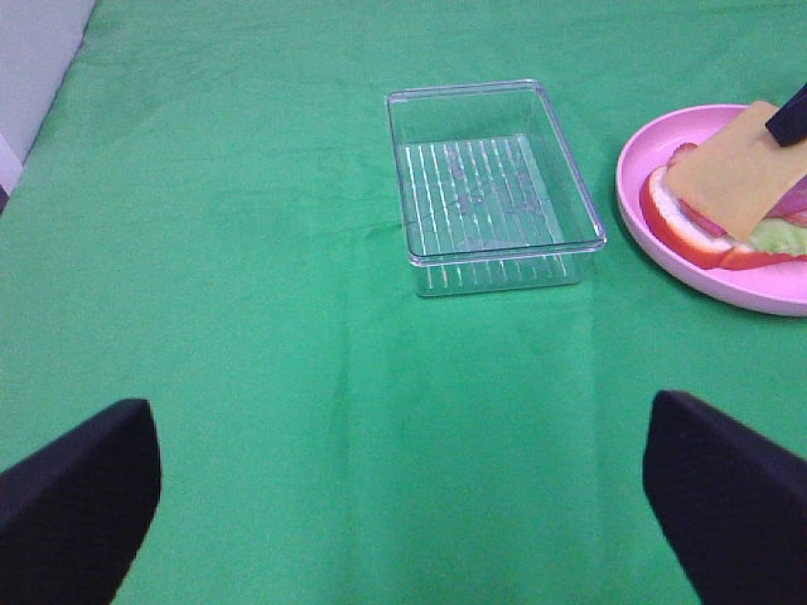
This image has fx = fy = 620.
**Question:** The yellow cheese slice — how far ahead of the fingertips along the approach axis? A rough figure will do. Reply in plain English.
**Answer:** Roughly 336 millimetres ahead of the tips.

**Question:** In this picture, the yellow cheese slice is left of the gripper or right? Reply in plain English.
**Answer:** Pretty sure it's right.

